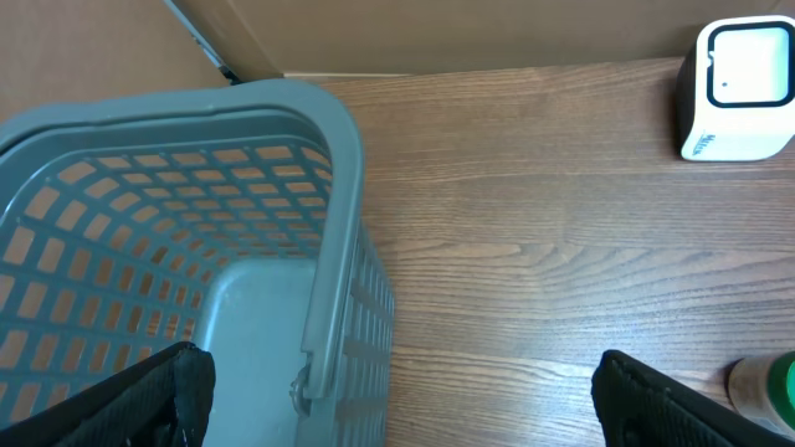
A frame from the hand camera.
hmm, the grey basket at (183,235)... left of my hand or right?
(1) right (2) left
2
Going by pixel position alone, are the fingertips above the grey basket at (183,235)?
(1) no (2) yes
1
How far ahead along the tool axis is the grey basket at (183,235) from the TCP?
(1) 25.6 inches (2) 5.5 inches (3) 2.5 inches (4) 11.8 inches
4
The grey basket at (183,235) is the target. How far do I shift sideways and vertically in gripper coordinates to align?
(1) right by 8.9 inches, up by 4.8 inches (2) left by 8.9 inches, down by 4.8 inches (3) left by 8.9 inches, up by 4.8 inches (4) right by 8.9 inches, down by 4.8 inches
2
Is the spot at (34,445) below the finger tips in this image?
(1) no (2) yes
2
